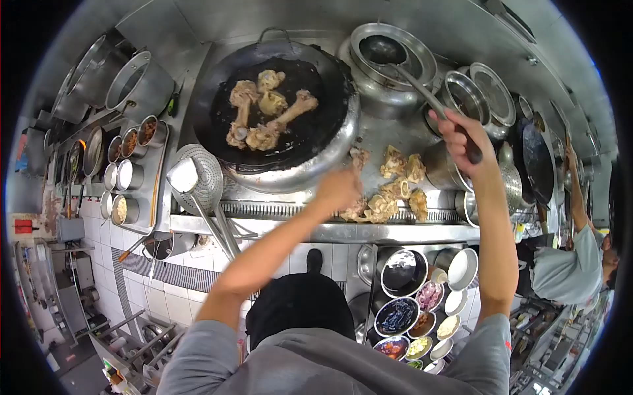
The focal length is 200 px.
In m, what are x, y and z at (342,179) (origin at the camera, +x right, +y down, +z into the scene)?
(0.054, -0.055, 0.405)

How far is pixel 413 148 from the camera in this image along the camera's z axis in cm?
68.6

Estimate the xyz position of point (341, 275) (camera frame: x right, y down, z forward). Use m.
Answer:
(0.179, 0.487, 1.374)

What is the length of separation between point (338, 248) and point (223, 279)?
1.186 m

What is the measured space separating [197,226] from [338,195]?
1.653 ft

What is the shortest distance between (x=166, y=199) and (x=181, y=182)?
0.095m

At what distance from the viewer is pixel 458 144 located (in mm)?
247

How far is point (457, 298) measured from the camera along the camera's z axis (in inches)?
22.37

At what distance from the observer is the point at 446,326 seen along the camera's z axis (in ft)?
1.889

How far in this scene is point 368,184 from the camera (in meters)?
0.687

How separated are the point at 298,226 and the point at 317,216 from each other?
40mm

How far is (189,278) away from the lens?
1587mm

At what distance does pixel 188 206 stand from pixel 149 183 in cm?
20.9

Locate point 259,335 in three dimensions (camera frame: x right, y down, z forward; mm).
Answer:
(-175, 400, 517)

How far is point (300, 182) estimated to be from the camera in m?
0.624

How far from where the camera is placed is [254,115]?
53.8cm

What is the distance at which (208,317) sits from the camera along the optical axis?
0.793 feet
